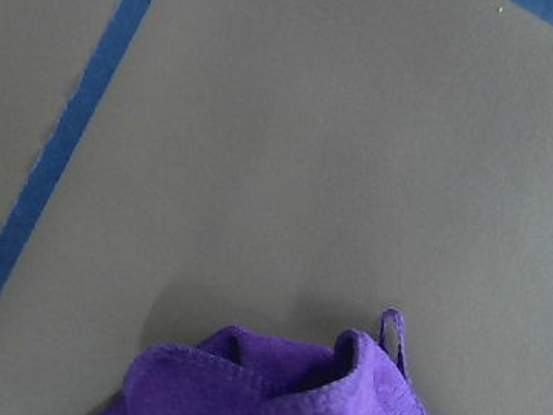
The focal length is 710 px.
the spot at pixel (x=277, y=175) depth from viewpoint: 26.4 cm
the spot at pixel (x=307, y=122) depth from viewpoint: 26.4 cm
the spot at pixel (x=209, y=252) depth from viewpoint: 26.1 cm
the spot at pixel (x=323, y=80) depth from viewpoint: 26.4 cm
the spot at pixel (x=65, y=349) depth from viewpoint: 25.4 cm
